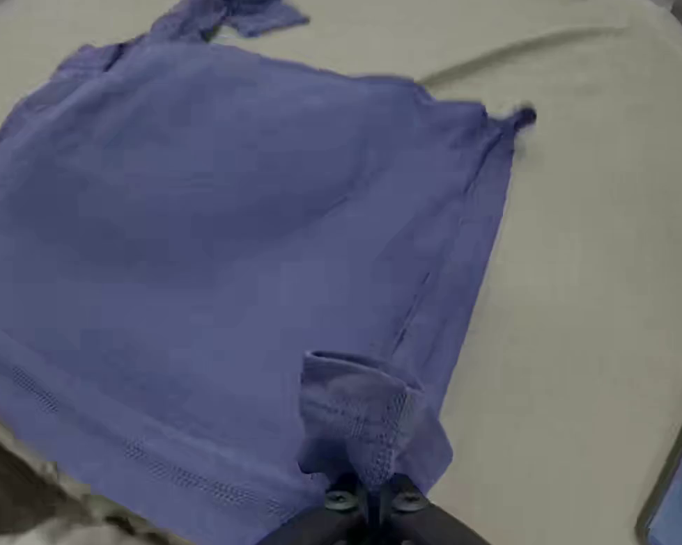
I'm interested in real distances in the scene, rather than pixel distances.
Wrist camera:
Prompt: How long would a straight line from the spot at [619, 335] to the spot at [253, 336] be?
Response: ~24.1 centimetres

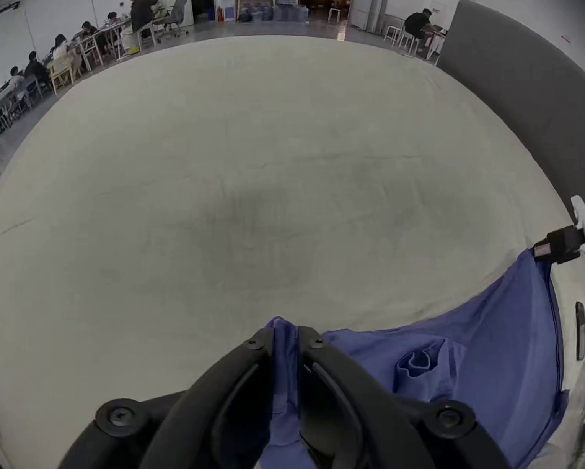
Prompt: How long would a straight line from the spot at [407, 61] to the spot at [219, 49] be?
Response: ~82.9 centimetres

